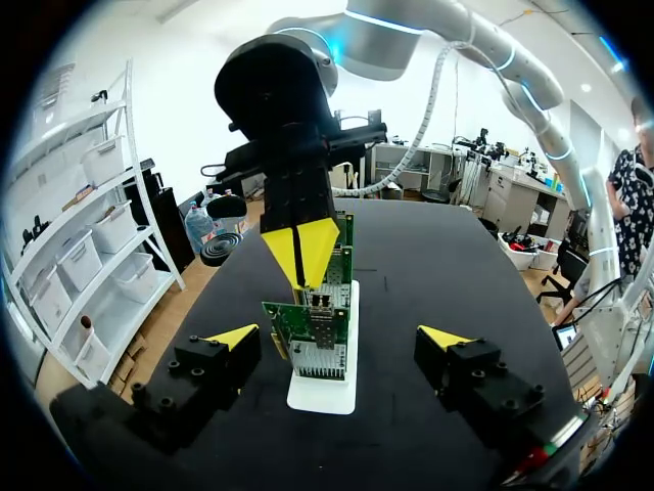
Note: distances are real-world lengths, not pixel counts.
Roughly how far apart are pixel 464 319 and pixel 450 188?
67.43 inches

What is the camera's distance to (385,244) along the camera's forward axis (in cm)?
48.3

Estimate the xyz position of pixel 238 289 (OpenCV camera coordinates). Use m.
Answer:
(-0.184, 0.075, 0.369)

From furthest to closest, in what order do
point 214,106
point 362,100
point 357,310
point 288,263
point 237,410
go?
point 362,100
point 214,106
point 357,310
point 237,410
point 288,263

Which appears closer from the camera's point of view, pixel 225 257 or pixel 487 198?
pixel 225 257

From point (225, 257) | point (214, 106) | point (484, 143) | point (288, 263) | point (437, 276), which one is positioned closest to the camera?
point (288, 263)

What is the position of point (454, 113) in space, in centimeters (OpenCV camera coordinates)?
(159.8, -186.5, 216.6)

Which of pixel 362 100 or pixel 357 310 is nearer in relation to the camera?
pixel 357 310

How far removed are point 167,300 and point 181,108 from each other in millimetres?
1905

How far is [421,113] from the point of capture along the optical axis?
7.482 ft

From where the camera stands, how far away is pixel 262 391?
21.7 cm

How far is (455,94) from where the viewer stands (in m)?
2.011

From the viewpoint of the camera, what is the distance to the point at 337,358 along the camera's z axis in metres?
0.179

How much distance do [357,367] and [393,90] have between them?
306.5cm

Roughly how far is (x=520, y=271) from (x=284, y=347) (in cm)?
214.4

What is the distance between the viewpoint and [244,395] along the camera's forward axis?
208 millimetres

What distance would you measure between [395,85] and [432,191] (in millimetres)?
1597

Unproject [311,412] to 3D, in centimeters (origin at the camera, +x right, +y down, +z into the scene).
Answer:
(-3.0, 18.9, 19.7)

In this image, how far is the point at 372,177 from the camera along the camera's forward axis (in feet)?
8.177

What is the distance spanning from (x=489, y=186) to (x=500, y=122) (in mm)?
1472

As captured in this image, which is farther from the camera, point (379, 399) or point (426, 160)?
point (426, 160)

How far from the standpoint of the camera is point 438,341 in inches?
3.24

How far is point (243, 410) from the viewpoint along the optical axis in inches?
7.48
